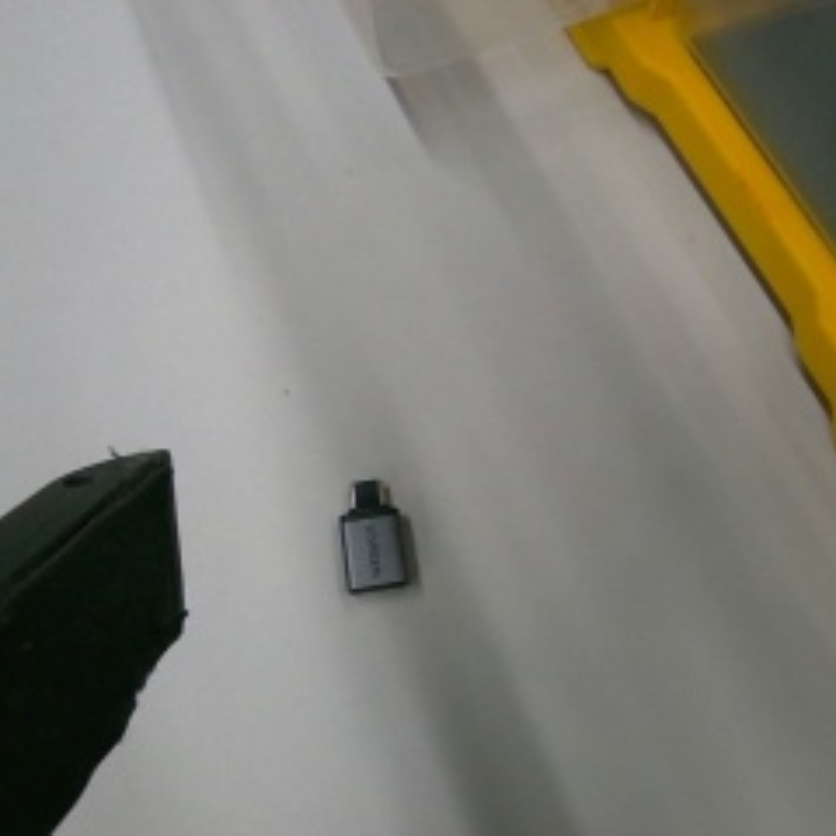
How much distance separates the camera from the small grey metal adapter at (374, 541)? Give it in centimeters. It's about 18 centimeters away.
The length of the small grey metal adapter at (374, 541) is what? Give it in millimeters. It's 27 millimeters long.
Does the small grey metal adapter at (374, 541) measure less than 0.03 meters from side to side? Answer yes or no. yes
